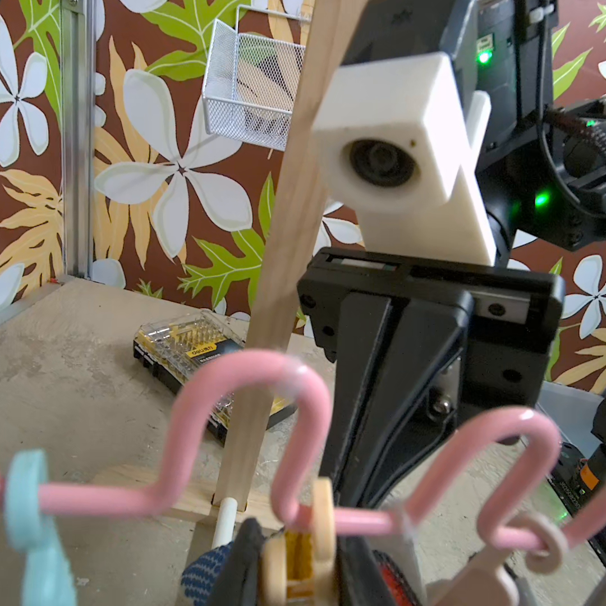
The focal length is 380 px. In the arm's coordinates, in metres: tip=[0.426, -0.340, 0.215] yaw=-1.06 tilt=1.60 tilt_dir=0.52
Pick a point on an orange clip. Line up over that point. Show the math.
Orange clip: at (321, 519)
Going straight down, the gripper lands: below the image
Error right in the image ~ -0.002 m
Error up in the image ~ -0.014 m, ignoring height (the point only appears above the landing spot because of the viewpoint)
Image right, in the arm's axes = (cos(yaw), sin(yaw)) = (cos(-1.06), sin(-1.06)) = (0.489, -0.872)
Image up, in the arm's axes = (-sin(yaw), cos(yaw)) = (0.872, 0.489)
Move = error right * image right + error up * image up = -0.002 * (0.489, -0.872) + (-0.014) * (0.872, 0.489) = (-0.013, -0.005) m
Goal = tip + move = (0.426, -0.340) + (-0.013, -0.005) = (0.413, -0.345) m
Distance to move = sqrt((-0.013)**2 + (-0.005)**2) = 0.014 m
Lined up before the move (within 0.02 m)? 0.014 < 0.02, so yes
